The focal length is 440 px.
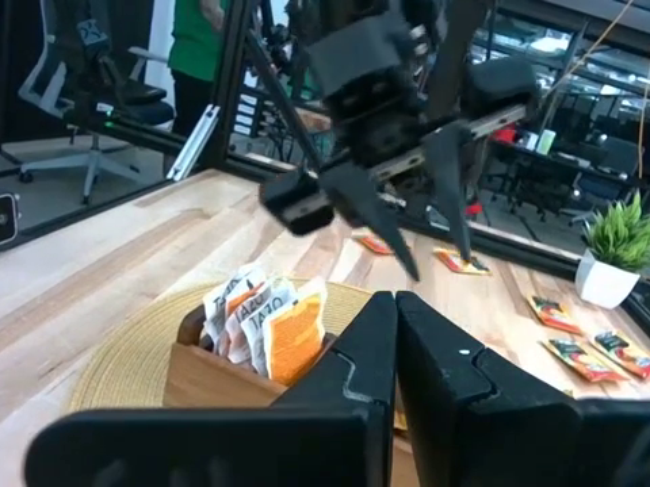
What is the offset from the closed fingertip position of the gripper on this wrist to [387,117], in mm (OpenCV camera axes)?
(18, -92, 147)

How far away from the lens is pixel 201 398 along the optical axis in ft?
0.906

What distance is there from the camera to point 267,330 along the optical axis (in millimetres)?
273

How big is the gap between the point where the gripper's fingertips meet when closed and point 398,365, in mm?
21

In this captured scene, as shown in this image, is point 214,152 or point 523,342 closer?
point 523,342

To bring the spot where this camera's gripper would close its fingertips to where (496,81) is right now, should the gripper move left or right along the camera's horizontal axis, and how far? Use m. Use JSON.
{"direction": "right", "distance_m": 0.079}

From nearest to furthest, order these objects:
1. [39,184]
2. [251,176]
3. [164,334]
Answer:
1. [164,334]
2. [251,176]
3. [39,184]

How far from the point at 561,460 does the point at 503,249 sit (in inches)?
30.12

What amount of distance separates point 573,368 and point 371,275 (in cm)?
25.1

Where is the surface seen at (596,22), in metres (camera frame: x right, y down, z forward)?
(2.286, -1.867, 3.504)

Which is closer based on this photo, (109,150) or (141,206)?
(141,206)

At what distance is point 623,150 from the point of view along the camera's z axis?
3782mm

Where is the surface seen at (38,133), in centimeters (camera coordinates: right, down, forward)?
(-192.2, -74.4, 310.7)

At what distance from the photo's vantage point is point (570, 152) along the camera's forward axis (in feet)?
12.765

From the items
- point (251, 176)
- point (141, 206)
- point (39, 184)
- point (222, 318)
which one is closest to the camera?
point (222, 318)

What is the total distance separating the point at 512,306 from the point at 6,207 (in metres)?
0.563

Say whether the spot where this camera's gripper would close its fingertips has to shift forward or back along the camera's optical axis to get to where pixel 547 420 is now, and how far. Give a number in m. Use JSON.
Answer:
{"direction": "back", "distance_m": 0.072}

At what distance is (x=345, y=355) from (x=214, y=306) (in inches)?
8.57

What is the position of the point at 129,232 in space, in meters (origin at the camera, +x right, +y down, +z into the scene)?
(-0.214, -0.013, 0.501)

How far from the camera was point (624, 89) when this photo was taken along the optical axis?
11.912ft

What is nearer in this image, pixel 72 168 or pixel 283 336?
pixel 283 336

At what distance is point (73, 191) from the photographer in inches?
106.71

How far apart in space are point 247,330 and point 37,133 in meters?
3.492

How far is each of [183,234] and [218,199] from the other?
144 mm

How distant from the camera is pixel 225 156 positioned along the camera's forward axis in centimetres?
78.1

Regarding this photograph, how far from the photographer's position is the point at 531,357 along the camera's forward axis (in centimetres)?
45.9

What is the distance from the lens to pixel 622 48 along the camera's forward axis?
354.2 cm
